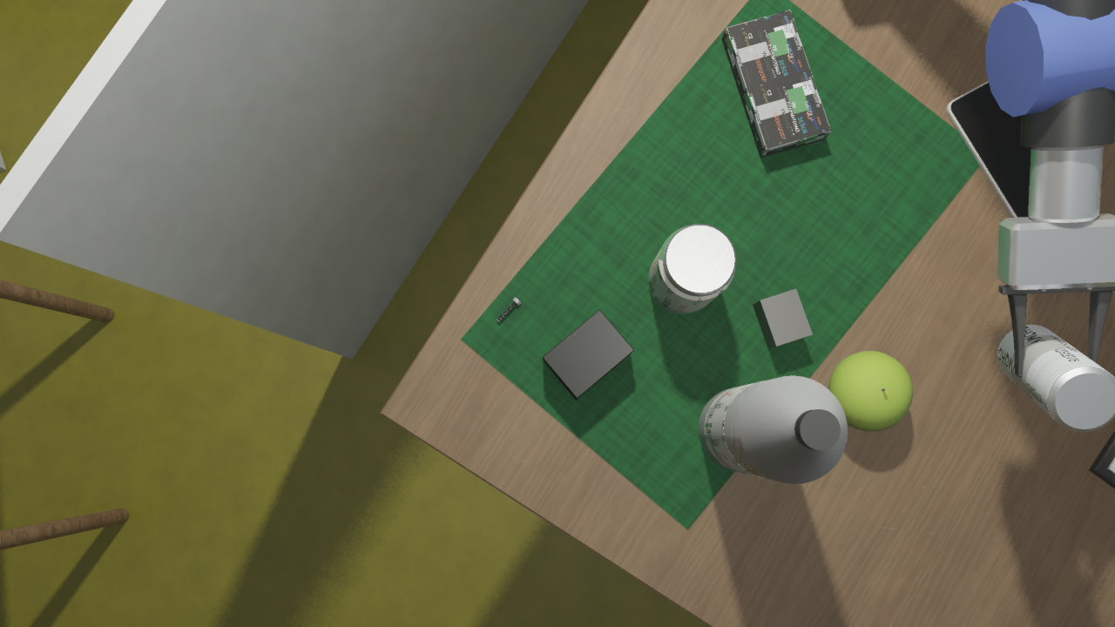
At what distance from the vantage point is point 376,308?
5.815 ft

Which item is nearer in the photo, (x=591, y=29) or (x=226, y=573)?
(x=226, y=573)

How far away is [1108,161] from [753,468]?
1.926 feet

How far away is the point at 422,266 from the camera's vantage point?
6.051ft

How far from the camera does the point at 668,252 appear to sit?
2.957 feet

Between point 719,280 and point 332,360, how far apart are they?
1.099 m

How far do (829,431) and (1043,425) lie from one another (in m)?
0.443

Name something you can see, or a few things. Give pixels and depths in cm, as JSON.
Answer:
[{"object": "bottle", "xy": [775, 429], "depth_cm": 74.4}, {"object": "can", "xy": [1061, 380], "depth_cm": 72.7}]

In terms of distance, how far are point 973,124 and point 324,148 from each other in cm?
72.7

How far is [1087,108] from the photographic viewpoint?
2.325ft

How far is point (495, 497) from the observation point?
1792 millimetres

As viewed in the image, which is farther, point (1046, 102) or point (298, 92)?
point (298, 92)

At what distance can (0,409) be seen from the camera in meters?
1.811

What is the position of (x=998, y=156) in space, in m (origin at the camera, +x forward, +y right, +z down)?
(1.041, 0.480, -0.171)

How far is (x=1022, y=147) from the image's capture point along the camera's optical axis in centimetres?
104.3

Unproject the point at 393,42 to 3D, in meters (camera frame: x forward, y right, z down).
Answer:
(1.113, -0.191, -0.316)

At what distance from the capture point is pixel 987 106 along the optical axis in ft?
3.439

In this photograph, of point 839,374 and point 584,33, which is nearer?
point 839,374
